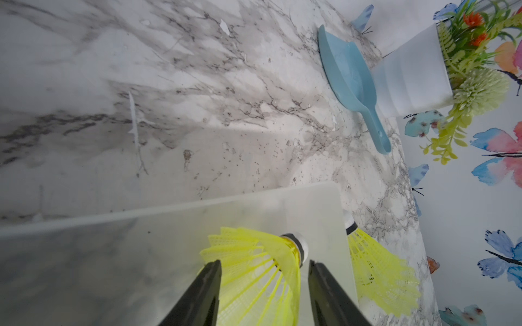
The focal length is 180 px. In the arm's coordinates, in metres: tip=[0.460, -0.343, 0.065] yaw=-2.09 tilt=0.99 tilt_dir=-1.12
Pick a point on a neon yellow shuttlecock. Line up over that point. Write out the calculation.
Neon yellow shuttlecock: pixel (387, 282)
Where the gripper would land: (263, 269)
Error right in the image ≈ 0.177 m
Error up in the image ≈ -0.034 m
Image right, in the arm's axes = (cos(yaw), sin(yaw)) = (cos(-2.09), sin(-2.09)) = (-0.496, -0.868)
Image up, in the arm's axes = (-sin(yaw), cos(yaw)) = (0.868, -0.496)
Move = error right * image right + error up * image up = 0.177 * (-0.496, -0.868) + (-0.034) * (0.868, -0.496) = (-0.117, -0.137) m
Goal = tip + move = (0.460, -0.343) + (-0.117, -0.137) = (0.343, -0.480) m
Length of the move = sqrt((-0.117)^2 + (-0.137)^2) = 0.180 m
Lined up before moving (within 0.02 m)? 0.180 >= 0.02, so no
